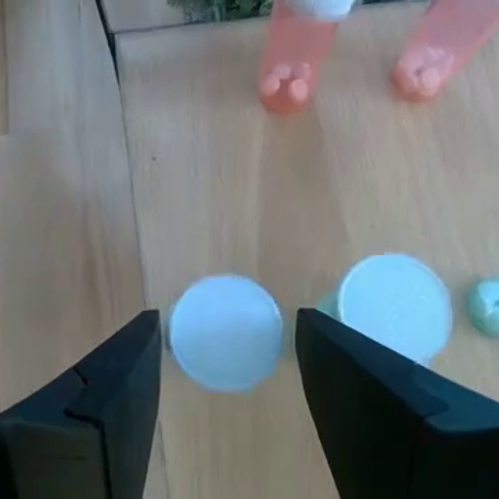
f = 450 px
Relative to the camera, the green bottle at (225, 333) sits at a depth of 101 millimetres.
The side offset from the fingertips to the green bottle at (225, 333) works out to 3 millimetres to the left.
